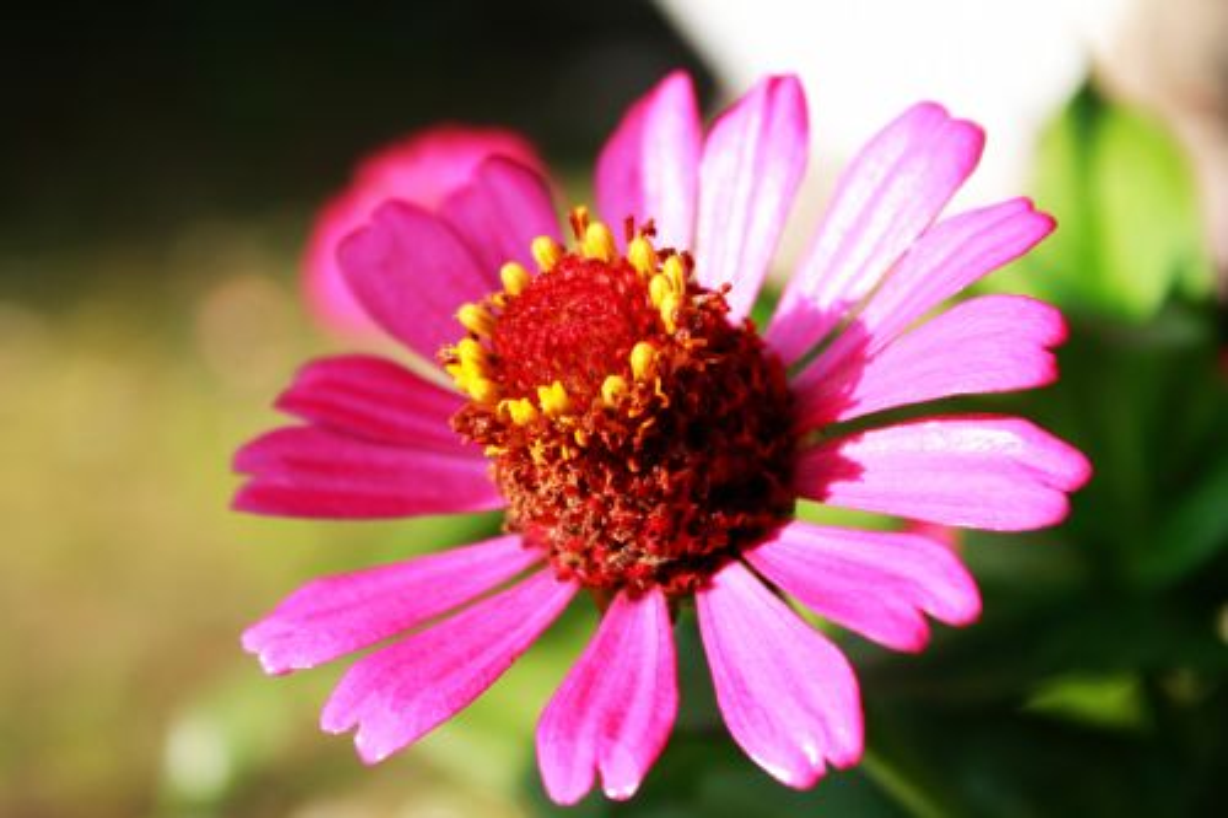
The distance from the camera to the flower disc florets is 15.5 cm.
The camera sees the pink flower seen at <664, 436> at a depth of 15.7 cm.
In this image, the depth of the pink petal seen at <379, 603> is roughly 15.2 cm.
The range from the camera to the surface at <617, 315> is 15.7 cm.
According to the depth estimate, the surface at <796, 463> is 15.7 cm from the camera.
